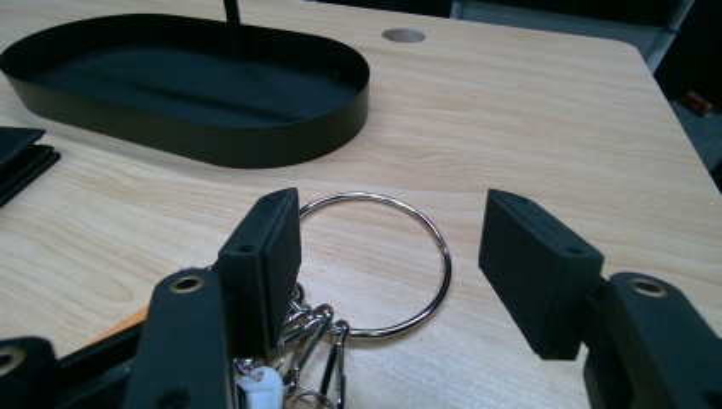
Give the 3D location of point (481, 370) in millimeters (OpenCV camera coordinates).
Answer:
(47, 64, 143)

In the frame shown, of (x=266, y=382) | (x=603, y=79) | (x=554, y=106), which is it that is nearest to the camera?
(x=266, y=382)

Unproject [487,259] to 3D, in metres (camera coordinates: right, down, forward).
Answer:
(0.035, 0.015, 0.102)

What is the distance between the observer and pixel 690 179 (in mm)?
236

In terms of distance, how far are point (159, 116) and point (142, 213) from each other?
6.2 centimetres

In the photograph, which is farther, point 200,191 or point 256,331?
point 200,191

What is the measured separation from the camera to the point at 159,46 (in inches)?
14.60

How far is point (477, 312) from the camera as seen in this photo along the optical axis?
0.531 ft

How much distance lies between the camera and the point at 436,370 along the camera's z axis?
0.468 ft

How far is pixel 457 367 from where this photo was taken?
0.471 ft

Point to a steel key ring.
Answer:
(383,263)

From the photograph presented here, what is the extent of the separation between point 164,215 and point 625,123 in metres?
0.332

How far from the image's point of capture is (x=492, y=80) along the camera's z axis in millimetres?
337

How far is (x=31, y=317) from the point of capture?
0.507ft

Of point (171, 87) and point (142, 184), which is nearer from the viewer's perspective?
point (142, 184)

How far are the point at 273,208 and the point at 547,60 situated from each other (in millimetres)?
385

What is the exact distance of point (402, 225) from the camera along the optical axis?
0.654 ft

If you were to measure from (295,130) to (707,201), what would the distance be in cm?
25.0
